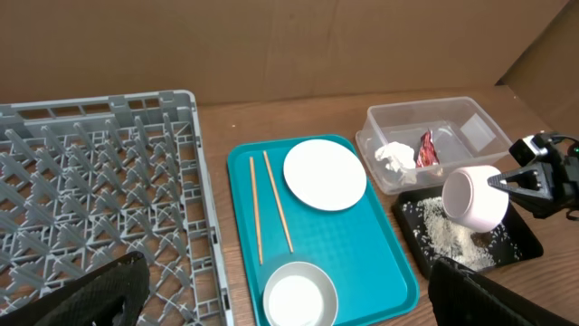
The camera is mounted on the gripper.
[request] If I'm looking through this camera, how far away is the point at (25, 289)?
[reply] 447 mm
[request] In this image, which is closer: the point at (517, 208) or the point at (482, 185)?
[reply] the point at (482, 185)
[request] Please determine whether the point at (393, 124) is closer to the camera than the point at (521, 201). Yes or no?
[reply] no
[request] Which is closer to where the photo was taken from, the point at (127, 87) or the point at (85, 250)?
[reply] the point at (85, 250)
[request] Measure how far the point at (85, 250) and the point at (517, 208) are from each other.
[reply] 910 mm
